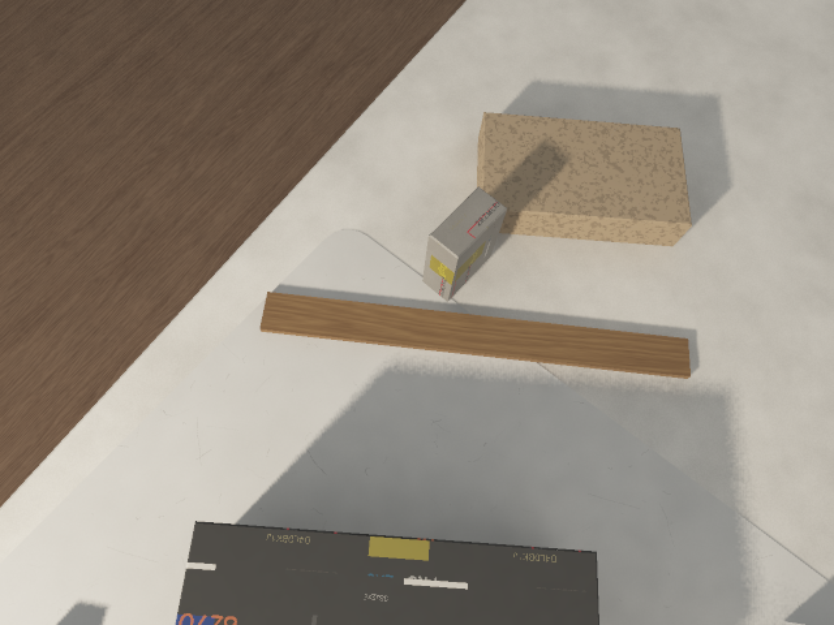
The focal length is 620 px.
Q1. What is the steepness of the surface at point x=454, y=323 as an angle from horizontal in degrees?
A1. 0

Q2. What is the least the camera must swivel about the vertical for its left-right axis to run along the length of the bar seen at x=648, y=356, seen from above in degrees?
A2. 6

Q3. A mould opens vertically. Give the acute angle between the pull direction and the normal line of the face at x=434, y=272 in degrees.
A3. 90

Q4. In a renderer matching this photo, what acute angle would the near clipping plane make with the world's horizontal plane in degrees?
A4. 22

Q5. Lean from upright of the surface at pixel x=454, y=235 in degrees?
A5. 90

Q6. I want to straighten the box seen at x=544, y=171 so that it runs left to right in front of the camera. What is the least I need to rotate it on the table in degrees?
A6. 3

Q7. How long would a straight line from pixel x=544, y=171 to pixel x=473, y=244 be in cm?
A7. 8

